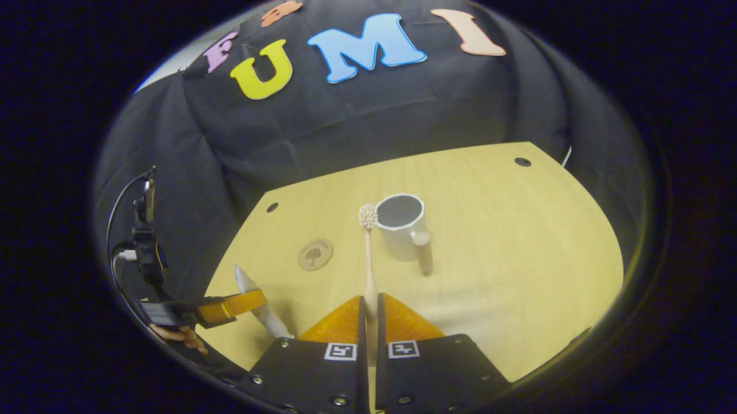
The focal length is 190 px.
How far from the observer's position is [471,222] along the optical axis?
13.23 inches

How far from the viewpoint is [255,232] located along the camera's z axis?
1.834 feet

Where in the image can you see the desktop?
(518, 253)

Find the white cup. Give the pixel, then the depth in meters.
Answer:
(403,227), 0.256 meters

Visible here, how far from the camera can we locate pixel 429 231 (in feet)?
1.178

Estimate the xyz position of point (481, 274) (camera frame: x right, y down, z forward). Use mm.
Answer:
(183, 116, 247)

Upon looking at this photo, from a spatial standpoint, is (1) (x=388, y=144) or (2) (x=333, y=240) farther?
(1) (x=388, y=144)

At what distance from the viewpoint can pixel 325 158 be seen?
0.743 m

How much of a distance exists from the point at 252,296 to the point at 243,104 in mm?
919

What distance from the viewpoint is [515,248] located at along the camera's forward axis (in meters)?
0.251

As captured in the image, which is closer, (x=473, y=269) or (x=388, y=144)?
(x=473, y=269)

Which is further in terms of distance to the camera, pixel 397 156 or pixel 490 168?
pixel 397 156

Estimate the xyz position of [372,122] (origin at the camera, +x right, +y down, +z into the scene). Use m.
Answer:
(0.009, -0.367, 0.603)

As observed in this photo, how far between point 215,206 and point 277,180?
42.1 centimetres

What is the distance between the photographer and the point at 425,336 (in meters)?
0.075

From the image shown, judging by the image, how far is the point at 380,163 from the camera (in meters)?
0.678

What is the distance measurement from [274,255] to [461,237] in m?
0.454

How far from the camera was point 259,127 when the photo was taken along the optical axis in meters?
0.668

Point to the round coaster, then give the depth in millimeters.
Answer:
(315, 253), 403 millimeters

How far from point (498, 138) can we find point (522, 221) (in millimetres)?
438
